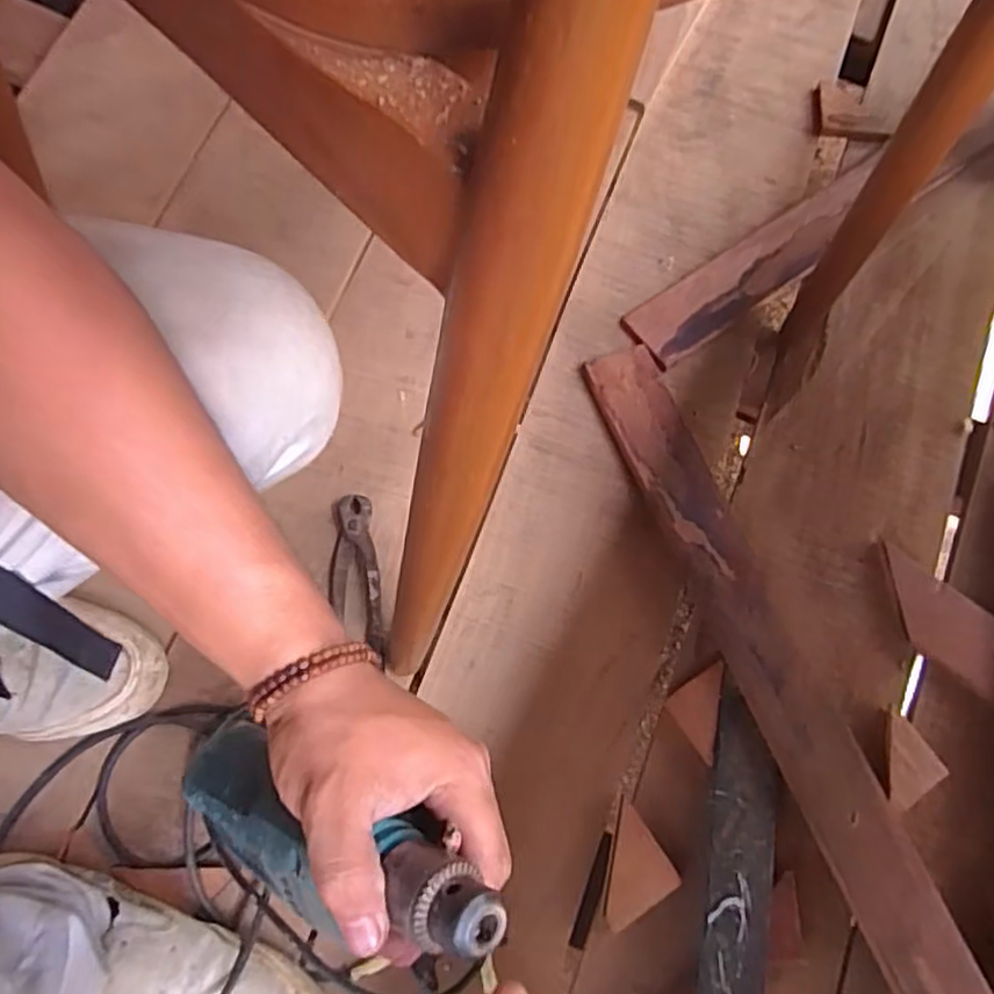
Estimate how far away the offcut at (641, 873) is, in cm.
58.2
